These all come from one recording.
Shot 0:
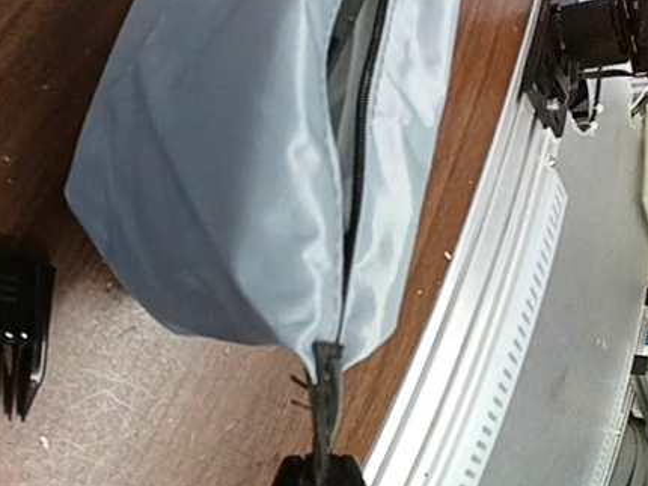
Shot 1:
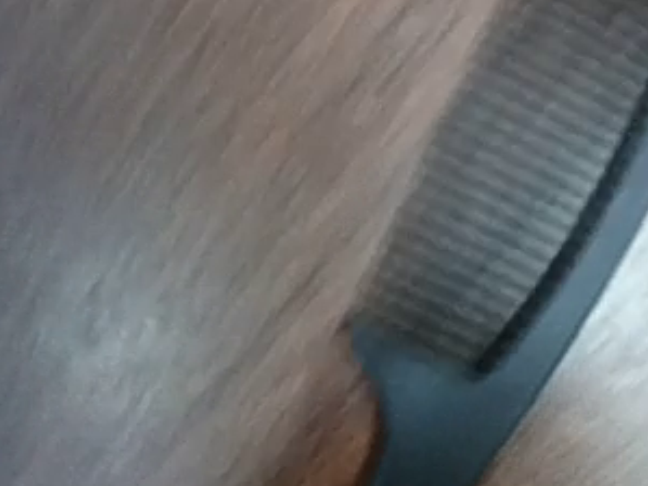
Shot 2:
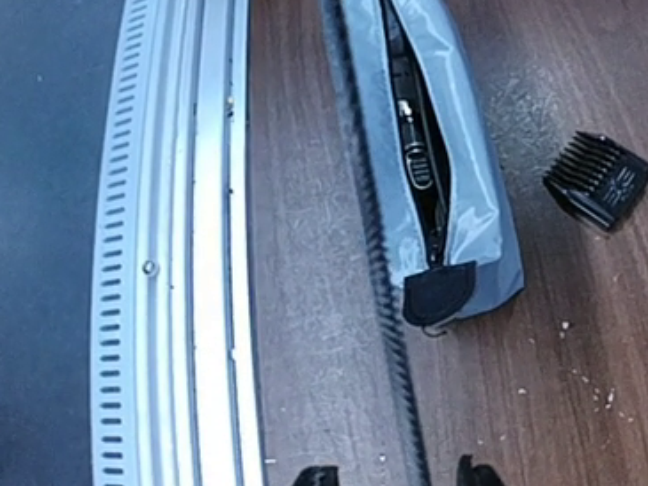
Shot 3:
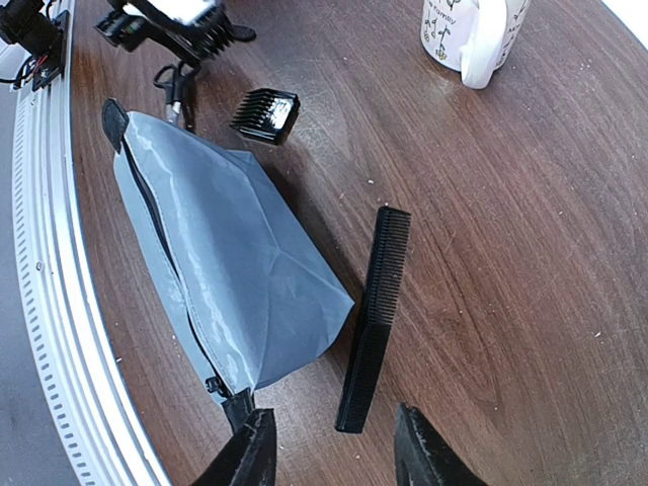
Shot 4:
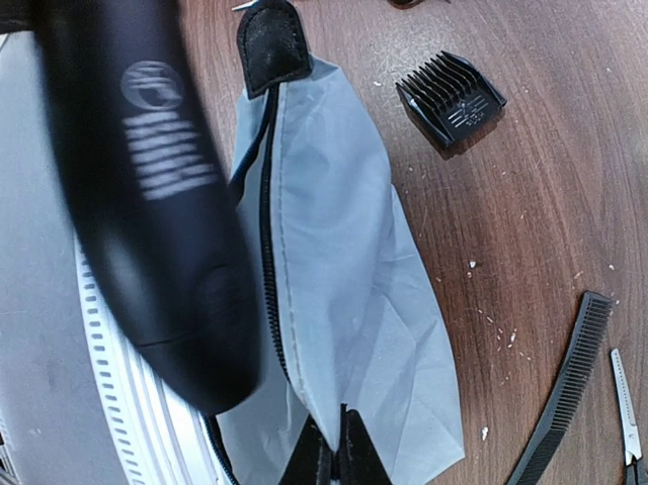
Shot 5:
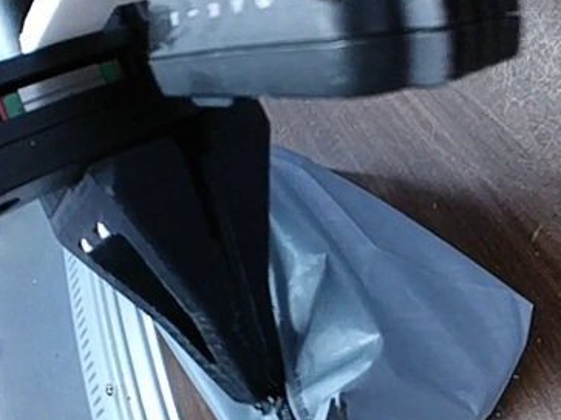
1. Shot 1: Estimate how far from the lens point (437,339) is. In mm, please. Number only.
89
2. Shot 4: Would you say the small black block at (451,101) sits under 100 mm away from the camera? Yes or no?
no
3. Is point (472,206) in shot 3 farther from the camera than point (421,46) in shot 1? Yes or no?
yes
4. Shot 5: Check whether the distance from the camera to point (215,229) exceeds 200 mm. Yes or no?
no
